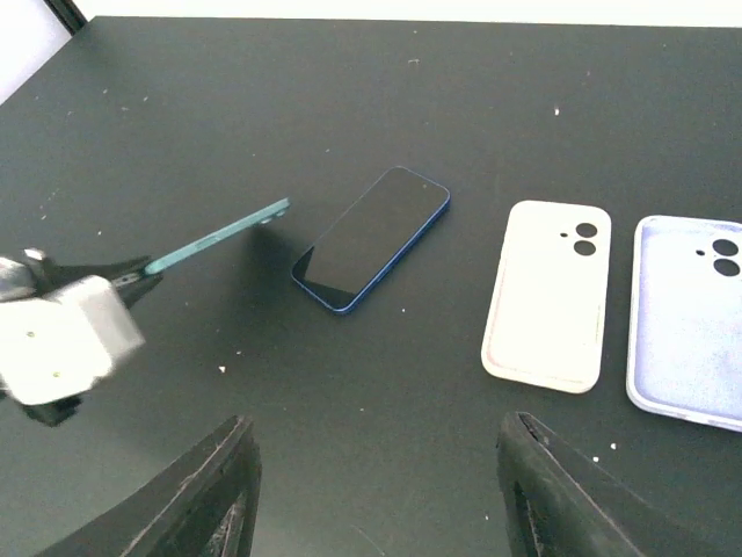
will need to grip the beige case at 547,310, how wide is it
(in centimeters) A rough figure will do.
8 centimeters
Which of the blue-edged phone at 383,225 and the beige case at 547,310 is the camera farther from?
the blue-edged phone
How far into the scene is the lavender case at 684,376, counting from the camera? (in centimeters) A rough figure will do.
29 centimeters
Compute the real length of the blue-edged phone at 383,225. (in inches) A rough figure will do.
6 inches
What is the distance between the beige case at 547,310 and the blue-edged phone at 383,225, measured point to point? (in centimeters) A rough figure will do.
15 centimeters
